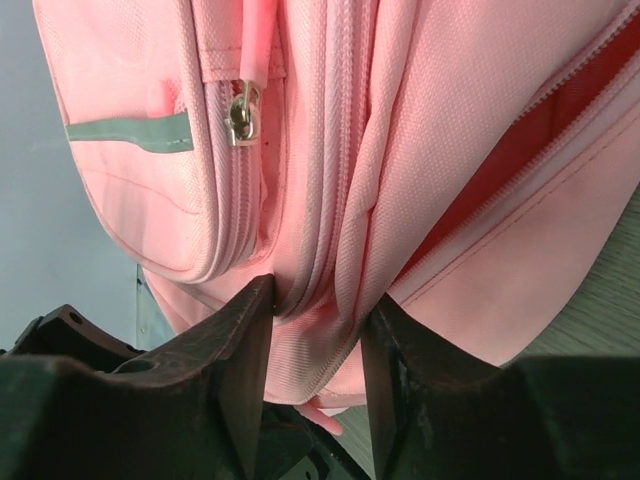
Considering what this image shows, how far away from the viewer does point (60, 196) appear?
1.663ft

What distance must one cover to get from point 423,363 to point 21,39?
51.9 centimetres

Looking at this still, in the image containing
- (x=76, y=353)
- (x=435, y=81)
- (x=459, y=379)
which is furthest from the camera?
(x=76, y=353)

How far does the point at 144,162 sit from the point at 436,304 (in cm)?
13.1

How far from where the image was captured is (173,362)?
0.08 metres

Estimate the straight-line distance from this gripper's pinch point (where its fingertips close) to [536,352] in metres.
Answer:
0.10

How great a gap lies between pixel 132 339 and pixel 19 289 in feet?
0.56

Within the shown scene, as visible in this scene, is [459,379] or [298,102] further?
[298,102]

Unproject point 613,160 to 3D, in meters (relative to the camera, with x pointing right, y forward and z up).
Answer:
(0.090, 0.131, 0.024)

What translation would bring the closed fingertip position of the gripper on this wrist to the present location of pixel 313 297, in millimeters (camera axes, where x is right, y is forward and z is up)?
(0, -14, -1)

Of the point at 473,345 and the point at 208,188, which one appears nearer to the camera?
the point at 208,188

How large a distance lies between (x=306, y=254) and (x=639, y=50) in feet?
0.34

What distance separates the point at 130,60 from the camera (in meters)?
0.17

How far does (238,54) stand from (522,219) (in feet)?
0.35

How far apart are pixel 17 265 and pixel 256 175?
1.652 ft

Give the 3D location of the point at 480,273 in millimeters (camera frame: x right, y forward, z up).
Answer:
(61, 165, -13)

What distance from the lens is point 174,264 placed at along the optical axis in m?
0.17

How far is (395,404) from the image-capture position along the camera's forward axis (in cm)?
7.9

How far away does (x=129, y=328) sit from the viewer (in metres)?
0.63

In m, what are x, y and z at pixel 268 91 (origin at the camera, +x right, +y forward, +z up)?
(-0.015, 0.126, 0.043)

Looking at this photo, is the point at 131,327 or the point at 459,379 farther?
the point at 131,327

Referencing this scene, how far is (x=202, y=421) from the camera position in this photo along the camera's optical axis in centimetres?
6.4

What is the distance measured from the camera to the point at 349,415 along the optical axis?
0.938ft

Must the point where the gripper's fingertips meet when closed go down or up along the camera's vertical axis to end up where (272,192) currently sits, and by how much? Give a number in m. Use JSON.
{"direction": "up", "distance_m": 0.033}

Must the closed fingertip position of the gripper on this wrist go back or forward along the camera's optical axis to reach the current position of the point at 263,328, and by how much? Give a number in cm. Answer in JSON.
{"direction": "back", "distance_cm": 2.7}

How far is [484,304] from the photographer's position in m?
0.17

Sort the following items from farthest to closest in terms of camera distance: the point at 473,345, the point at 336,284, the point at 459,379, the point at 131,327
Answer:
the point at 131,327 → the point at 473,345 → the point at 336,284 → the point at 459,379
